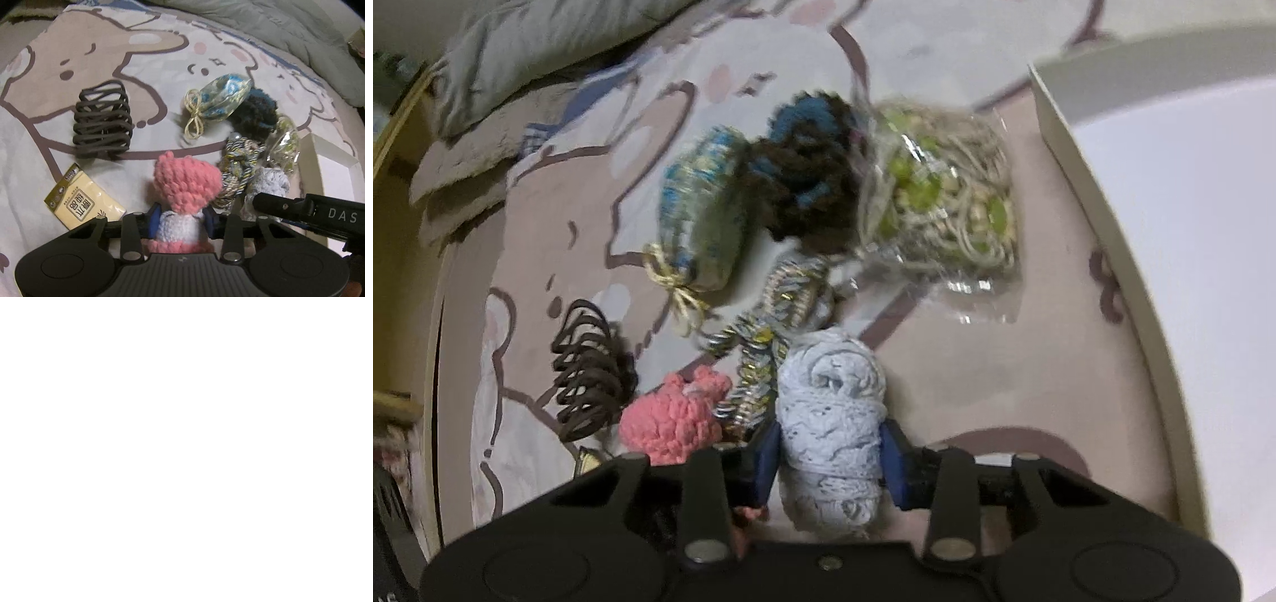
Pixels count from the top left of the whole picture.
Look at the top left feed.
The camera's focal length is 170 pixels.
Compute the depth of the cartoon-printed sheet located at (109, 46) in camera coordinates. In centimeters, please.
24.4 centimeters
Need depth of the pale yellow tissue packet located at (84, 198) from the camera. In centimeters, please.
13.8 centimeters
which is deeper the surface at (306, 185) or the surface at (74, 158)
the surface at (306, 185)
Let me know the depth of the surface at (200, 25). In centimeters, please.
32.3 centimeters
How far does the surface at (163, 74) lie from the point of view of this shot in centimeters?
24.8 centimeters
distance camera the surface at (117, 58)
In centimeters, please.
23.8 centimeters
